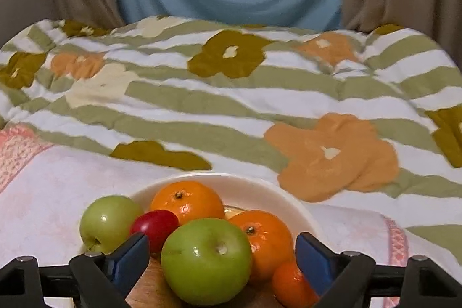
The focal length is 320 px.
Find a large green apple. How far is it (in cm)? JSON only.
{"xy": [207, 257], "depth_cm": 16.6}
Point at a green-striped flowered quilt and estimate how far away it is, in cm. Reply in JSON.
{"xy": [375, 122], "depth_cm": 61.7}
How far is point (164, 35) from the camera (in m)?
1.11
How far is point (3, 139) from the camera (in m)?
0.45
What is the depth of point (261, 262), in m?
0.20
